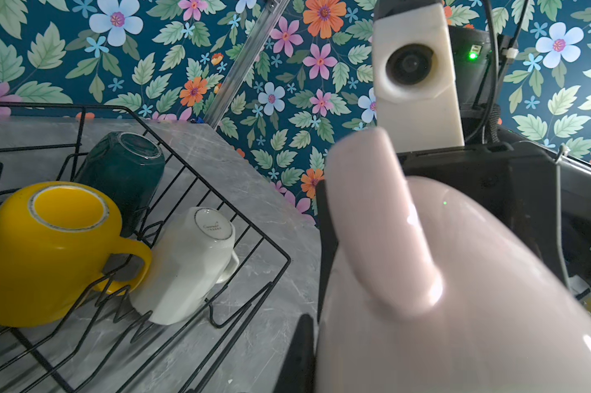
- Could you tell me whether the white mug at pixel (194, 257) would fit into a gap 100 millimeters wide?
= yes
